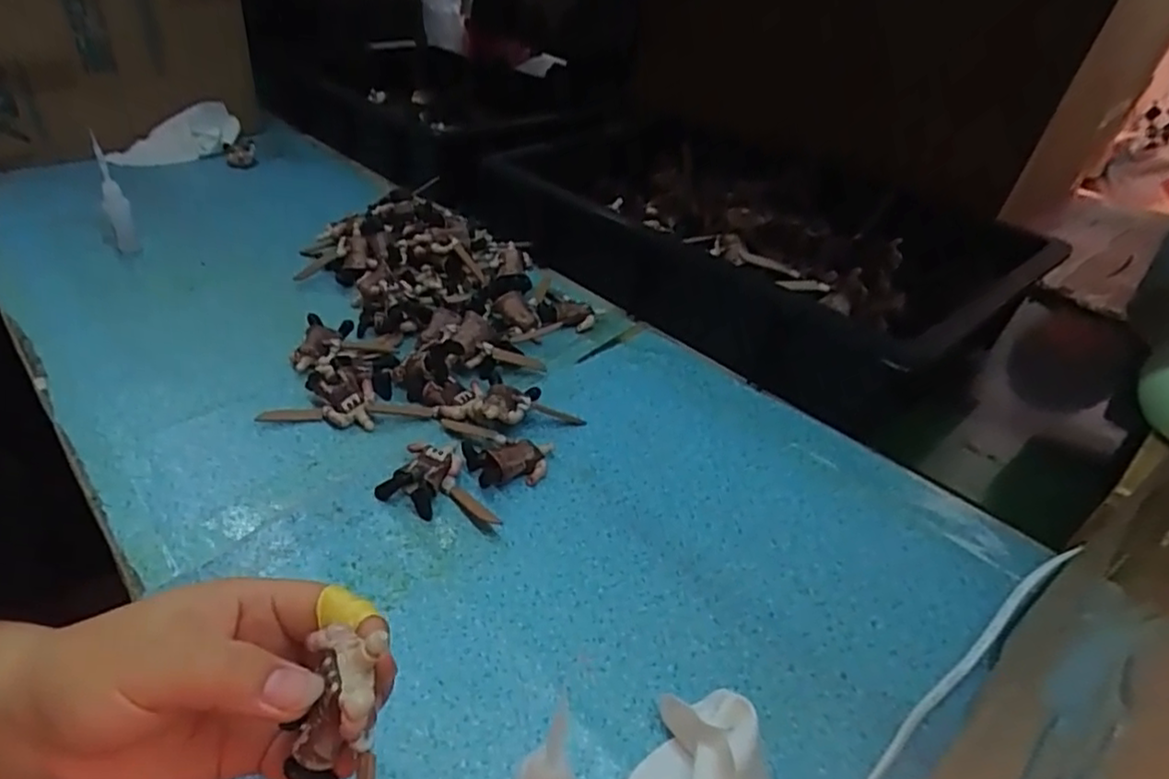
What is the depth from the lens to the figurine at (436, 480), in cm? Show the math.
Edge pixels: (374, 495), (501, 521)
Actual size across the line of sight ~ 8.2 cm
Size in pixels = sqrt((501 - 374)**2 + (521 - 495)**2) = 130 px
Focal length ~ 670 px
Distance from the camera = focal length * actual size / size in pixels = 670 * 8.2 / 130 = 42.3 cm
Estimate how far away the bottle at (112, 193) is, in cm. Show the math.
Edge pixels: (91, 130), (132, 254)
Actual size across the line of sight ~ 13.3 cm
Size in pixels = sqrt((132 - 91)**2 + (254 - 130)**2) = 131 px
Distance from the camera = focal length * actual size / size in pixels = 670 * 13.3 / 131 = 68.0 cm
